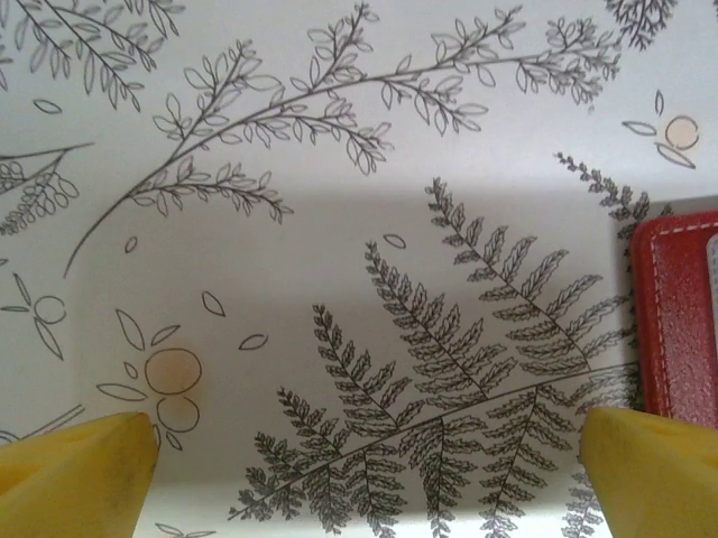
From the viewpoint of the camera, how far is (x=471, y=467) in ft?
0.336

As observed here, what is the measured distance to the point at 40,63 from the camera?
0.092 m

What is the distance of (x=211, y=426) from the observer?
0.100 m

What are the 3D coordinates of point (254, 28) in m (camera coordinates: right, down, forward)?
(-0.023, -0.051, 0.092)

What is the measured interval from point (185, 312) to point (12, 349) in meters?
0.040

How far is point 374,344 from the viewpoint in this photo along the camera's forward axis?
9.9 cm

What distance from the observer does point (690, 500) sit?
0.066 metres

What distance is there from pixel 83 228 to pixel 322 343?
0.059 meters

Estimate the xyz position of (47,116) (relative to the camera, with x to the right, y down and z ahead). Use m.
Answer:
(-0.068, -0.033, 0.093)

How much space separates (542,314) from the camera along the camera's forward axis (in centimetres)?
9.9

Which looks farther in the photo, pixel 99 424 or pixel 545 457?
pixel 545 457

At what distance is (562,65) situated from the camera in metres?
0.094

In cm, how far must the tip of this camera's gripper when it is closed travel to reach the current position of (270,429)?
2.4

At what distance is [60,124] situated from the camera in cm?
9.3

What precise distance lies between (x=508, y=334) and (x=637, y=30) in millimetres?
72

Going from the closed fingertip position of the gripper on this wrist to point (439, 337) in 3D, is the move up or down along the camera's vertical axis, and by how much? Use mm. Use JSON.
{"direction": "up", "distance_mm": 19}

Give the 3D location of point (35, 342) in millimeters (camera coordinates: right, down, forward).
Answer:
(-74, 16, 98)

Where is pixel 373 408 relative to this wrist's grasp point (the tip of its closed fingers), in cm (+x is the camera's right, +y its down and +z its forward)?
(0.1, -0.2, 0.7)

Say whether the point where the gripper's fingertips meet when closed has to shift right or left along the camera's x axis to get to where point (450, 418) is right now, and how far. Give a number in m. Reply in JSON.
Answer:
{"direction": "right", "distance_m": 0.019}

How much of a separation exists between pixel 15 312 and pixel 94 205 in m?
0.030

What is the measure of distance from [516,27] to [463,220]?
0.043 metres

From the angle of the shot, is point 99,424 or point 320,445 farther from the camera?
point 320,445

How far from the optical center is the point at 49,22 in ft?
0.300

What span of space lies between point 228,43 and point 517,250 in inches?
3.05
